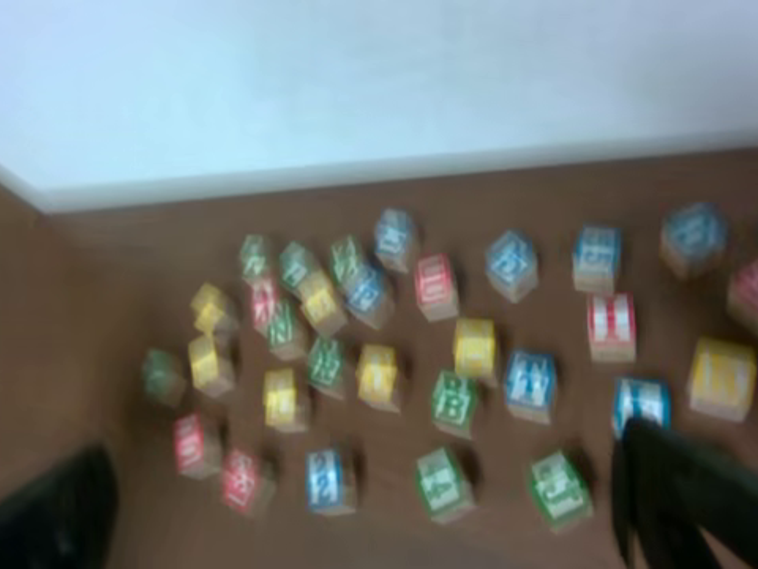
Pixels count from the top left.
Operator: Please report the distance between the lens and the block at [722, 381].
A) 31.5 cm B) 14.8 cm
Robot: A) 31.5 cm
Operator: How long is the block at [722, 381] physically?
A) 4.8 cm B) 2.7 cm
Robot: A) 4.8 cm
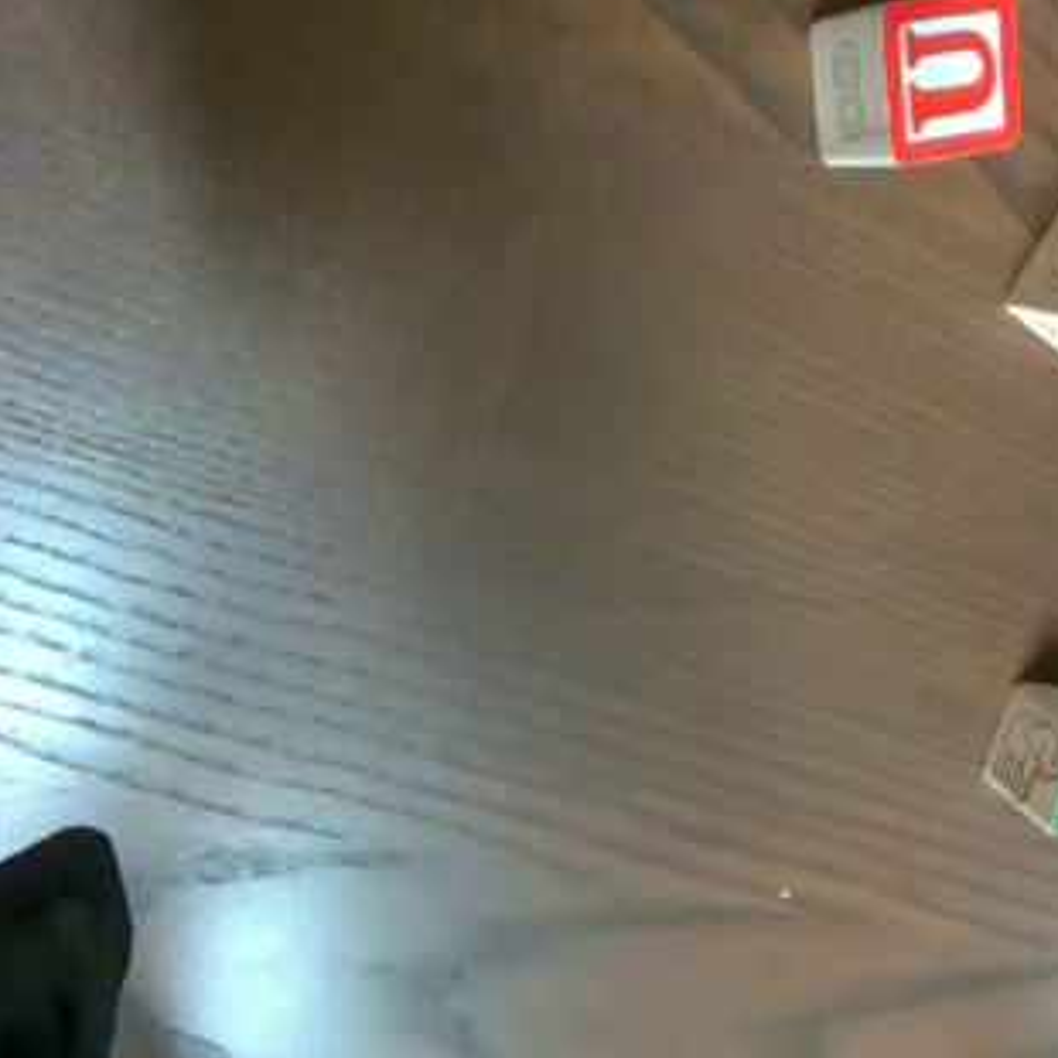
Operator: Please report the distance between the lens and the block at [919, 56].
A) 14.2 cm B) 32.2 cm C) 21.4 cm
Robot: C) 21.4 cm
